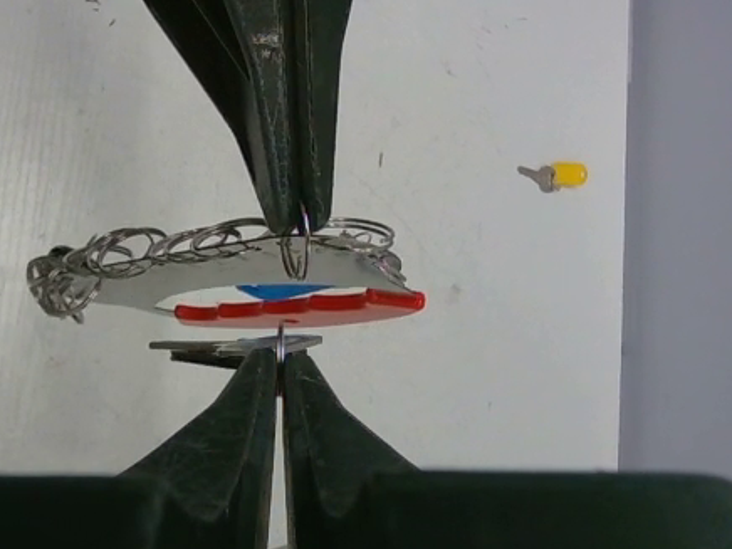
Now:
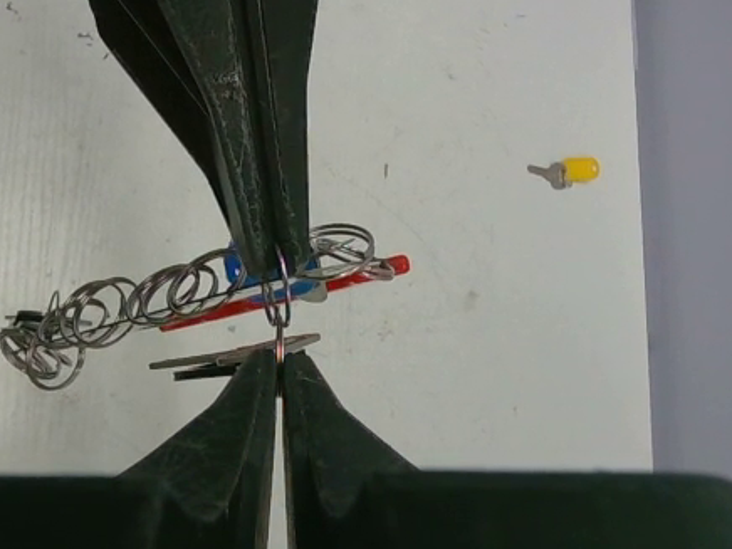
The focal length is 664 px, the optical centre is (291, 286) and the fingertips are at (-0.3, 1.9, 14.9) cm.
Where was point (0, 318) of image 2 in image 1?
out of view
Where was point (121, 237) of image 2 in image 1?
[116, 205]
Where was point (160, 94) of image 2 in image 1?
[195, 53]
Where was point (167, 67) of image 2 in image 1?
[206, 26]
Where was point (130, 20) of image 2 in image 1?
out of view
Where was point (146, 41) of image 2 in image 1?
out of view
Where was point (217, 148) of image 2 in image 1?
[251, 106]
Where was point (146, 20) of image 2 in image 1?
out of view
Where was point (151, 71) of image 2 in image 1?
[188, 30]
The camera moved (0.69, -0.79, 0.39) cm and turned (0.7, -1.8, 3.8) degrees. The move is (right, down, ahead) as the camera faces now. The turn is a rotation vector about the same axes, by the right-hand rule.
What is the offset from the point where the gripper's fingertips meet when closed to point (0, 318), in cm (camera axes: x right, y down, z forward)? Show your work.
Same point in image 1: out of view, so can't triangulate
Estimated depth: about 35.3 cm
Right of the camera = (x - centre x) * depth / focal length = (0 - 291) * 35.3 / 664 = -15.5 cm
Down from the camera = (y - centre y) * depth / focal length = (318 - 286) * 35.3 / 664 = 1.7 cm
Offset = (right, down, depth) - fingertips = (-15.5, 1.7, 35.3) - (-0.3, 1.9, 14.9) = (-15.2, -0.2, 20.4) cm
Would closing now pinch that exact spot? no
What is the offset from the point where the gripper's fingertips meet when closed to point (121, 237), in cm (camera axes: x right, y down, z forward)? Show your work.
Same point in image 1: (116, 205)
Lens distortion: small
Without the rotation = (116, 205) rotated by (-0.7, 1.8, -3.8) degrees = (134, 225)
Parallax in x = 134 - 121 = 13 px
Pixels from centre = 134 - 291 = -157 px
Depth = (focal length * move right - pixels from centre * move ahead) / parallax = (664 * 0.69 - (-157) * 0.39) / 13 = (458.16 - (-61.23)) / 13 = 519.39 / 13 = 40.0 cm
Right of the camera = (x - centre x) * depth / focal length = (121 - 291) * 40.0 / 664 = -10.2 cm
Down from the camera = (y - centre y) * depth / focal length = (237 - 286) * 40.0 / 664 = -3.0 cm
Offset = (right, down, depth) - fingertips = (-10.2, -3.0, 40.0) - (-0.3, 1.9, 14.9) = (-9.9, -4.9, 25.1) cm
Would closing now pinch that exact spot? no
